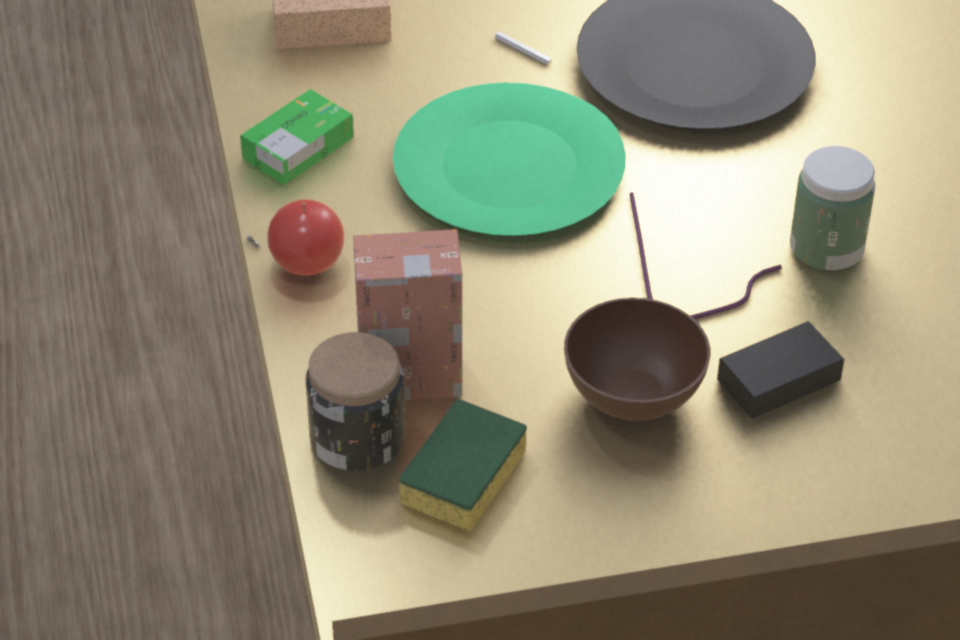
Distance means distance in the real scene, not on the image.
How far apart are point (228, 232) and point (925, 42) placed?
1294 mm

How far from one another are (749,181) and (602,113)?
0.179m

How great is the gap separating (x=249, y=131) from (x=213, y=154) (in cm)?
123.6

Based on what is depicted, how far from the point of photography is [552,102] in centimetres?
245.4

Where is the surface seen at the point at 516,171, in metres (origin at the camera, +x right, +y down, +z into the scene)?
(0.039, -0.157, 2.385)

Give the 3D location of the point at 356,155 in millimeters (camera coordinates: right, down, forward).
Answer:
(-132, -176, 2409)

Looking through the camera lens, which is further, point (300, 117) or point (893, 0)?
point (893, 0)

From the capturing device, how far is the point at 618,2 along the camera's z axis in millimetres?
2571

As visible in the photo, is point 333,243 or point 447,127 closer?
point 333,243

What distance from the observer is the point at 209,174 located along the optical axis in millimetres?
3570

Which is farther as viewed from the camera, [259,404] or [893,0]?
[259,404]

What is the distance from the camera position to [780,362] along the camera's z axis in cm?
215.1

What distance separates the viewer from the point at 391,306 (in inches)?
81.29

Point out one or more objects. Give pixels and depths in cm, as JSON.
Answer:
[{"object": "bowl", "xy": [636, 357], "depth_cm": 218.7}]

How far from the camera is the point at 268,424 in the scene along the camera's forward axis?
3191 mm

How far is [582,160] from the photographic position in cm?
239.5

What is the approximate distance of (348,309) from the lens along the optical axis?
2243 mm

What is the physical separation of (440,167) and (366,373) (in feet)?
1.352
